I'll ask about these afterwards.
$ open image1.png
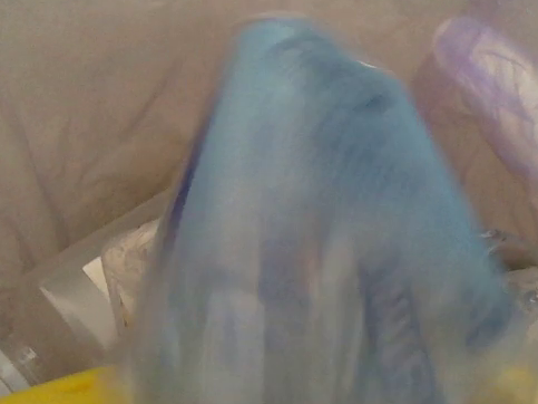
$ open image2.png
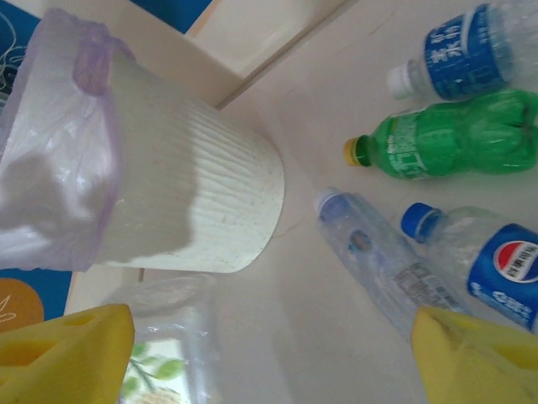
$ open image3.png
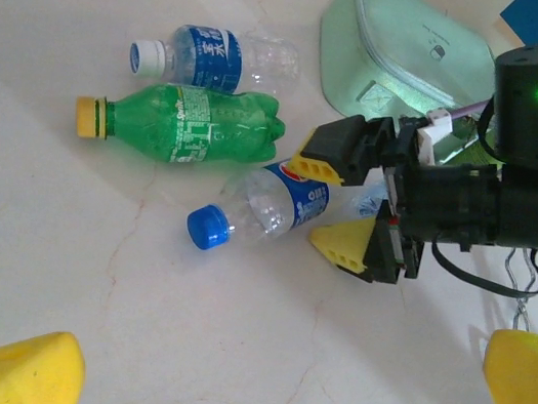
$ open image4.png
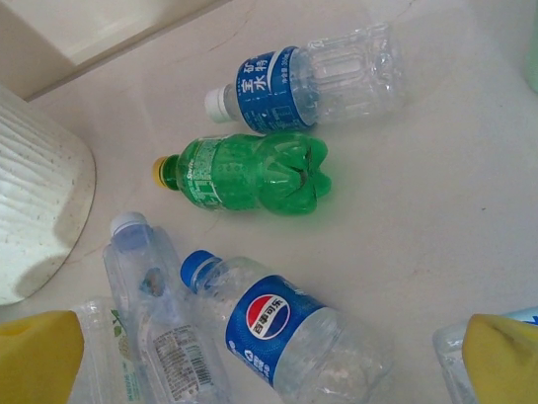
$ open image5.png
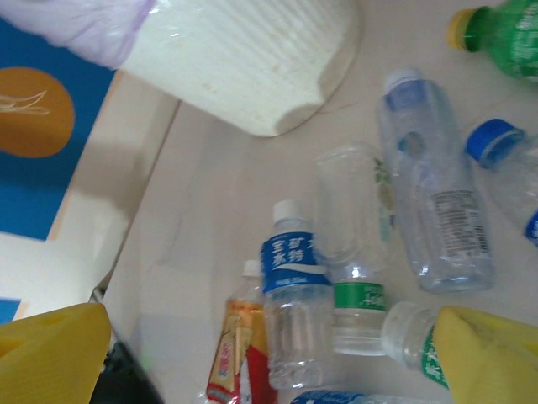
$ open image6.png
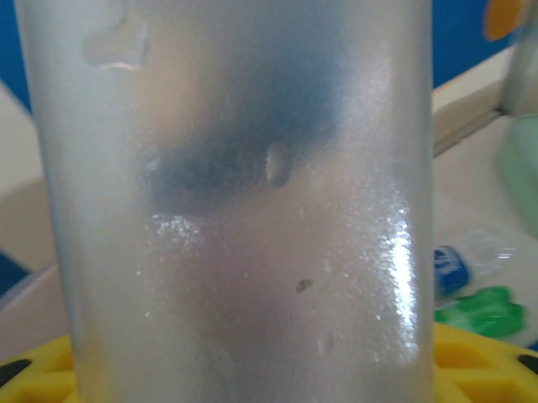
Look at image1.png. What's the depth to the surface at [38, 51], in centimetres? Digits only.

18.2

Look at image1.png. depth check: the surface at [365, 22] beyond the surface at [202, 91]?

No.

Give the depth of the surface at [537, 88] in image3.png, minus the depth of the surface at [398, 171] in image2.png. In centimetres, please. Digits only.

-7.9

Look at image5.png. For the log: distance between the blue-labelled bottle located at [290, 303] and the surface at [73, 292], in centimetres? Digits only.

63.0

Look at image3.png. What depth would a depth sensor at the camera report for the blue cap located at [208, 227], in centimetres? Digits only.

28.5

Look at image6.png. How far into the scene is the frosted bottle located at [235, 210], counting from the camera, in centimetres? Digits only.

5.5

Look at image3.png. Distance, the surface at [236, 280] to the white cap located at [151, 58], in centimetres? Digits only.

19.5

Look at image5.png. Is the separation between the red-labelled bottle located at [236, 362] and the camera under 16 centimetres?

No.

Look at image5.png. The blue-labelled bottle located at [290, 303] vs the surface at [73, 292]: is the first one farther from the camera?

No.

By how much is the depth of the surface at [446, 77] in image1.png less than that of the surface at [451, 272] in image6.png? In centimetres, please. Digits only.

25.4

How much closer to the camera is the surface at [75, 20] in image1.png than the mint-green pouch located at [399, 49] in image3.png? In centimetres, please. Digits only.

27.6

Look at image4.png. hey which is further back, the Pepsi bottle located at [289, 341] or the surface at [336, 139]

surface at [336, 139]

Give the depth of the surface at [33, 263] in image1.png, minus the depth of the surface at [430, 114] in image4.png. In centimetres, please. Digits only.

-5.9

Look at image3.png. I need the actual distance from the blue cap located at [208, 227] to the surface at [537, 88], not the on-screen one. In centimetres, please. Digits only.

21.5

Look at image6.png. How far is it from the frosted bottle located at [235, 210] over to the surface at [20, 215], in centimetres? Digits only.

42.2

